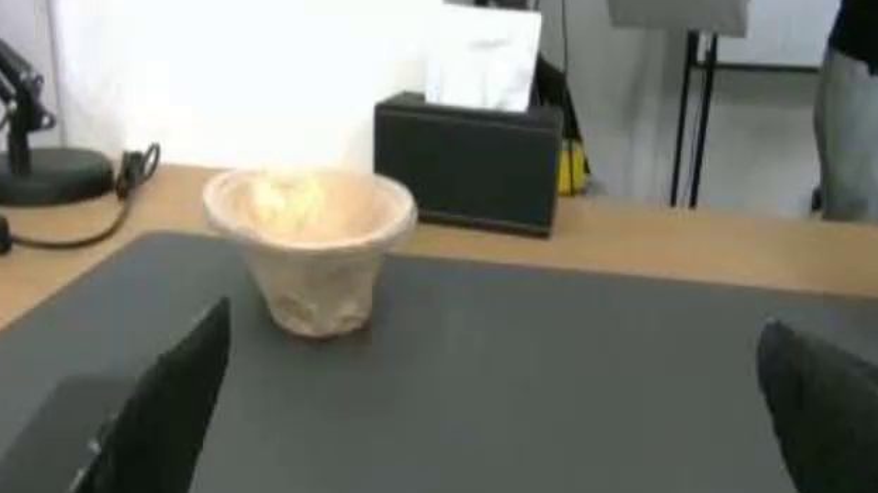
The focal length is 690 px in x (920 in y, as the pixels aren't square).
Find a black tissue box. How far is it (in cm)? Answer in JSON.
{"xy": [479, 168], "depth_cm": 72.6}
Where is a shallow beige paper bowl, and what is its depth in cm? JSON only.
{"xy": [310, 259], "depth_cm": 43.0}
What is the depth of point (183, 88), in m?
0.920
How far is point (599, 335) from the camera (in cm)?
52.6
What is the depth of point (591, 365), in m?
0.486
